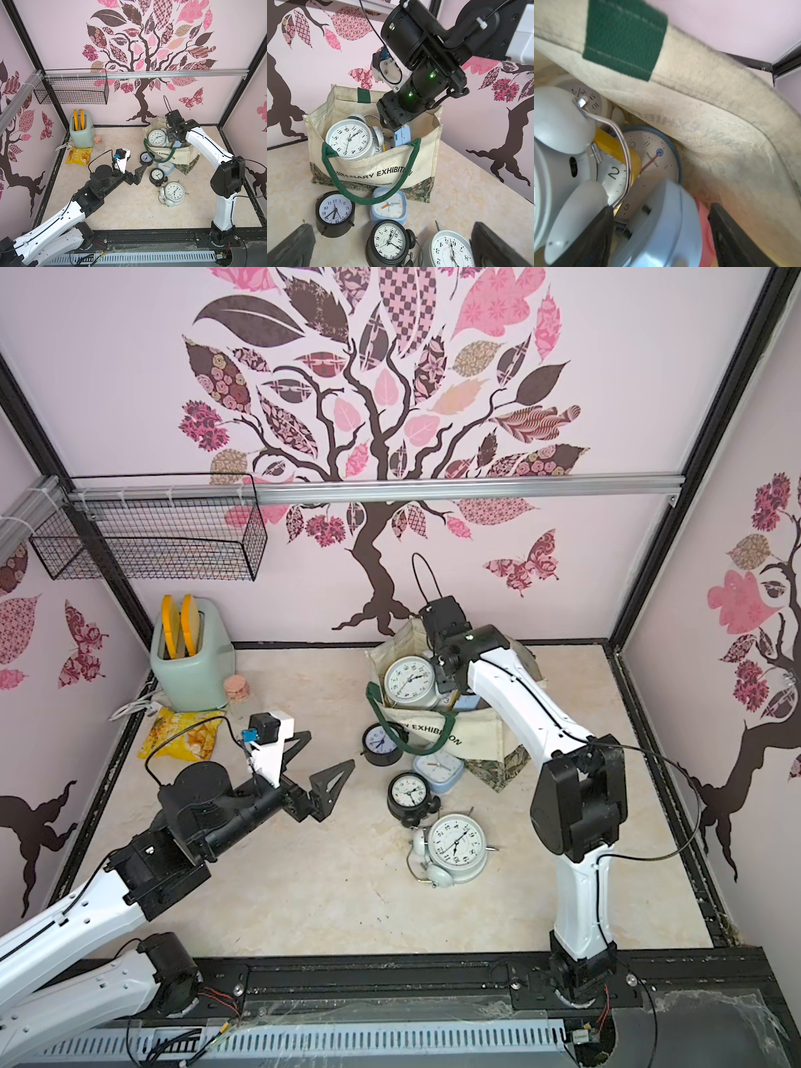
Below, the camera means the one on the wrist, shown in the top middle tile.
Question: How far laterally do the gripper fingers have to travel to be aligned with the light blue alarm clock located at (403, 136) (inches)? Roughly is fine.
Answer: right: 1in

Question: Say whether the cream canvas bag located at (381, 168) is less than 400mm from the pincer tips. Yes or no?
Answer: yes

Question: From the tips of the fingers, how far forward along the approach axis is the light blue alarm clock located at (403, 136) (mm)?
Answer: 234mm

